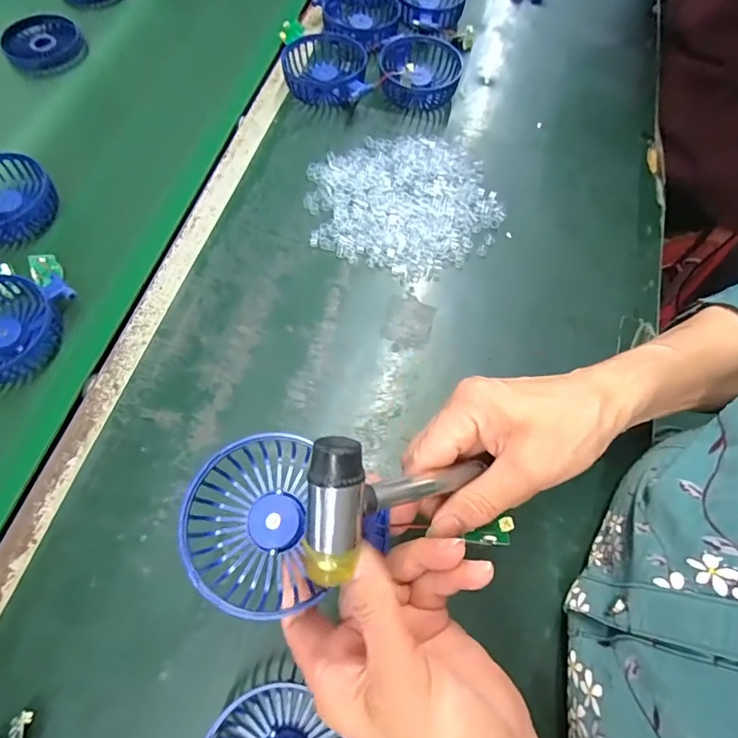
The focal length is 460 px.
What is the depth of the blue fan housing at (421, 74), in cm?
50.5
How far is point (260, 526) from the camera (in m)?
0.231
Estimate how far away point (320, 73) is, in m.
0.483
